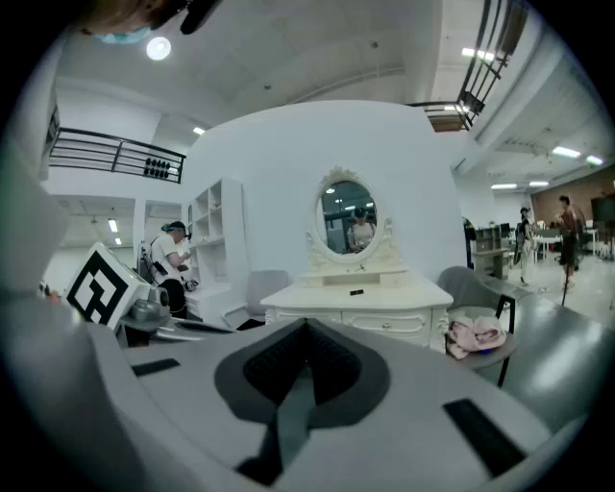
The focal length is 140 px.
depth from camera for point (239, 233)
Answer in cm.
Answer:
Roughly 143.7 cm
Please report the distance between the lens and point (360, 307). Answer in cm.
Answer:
Roughly 60.5 cm
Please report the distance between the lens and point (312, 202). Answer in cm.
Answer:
Roughly 108.5 cm
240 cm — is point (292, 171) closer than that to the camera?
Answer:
Yes
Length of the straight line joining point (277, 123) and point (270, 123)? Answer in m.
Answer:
Roughly 0.113 m
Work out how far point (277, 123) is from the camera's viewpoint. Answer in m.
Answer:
Roughly 1.301 m
